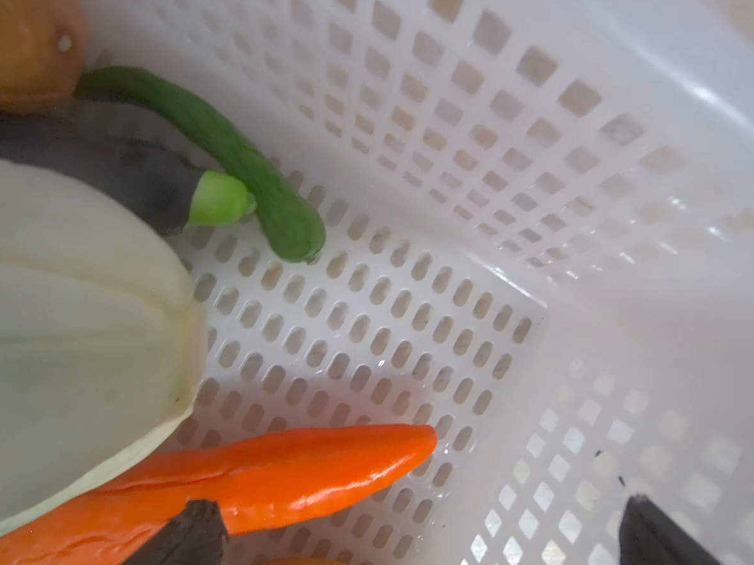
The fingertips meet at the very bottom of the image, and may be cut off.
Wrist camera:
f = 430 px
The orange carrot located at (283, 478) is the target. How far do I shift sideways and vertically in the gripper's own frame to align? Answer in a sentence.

The in-plane displacement from the gripper axis to the orange carrot located at (283, 478) amounts to 4.2 cm left and 2.7 cm down.

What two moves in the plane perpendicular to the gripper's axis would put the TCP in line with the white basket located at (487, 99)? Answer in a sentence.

The sideways and vertical offset from the gripper's axis to the white basket located at (487, 99) is 1.8 cm right and 7.9 cm up.

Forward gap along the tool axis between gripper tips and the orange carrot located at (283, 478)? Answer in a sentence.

Along the gripper's pointing direction, the orange carrot located at (283, 478) lies ahead of the fingertips by 3.6 cm.

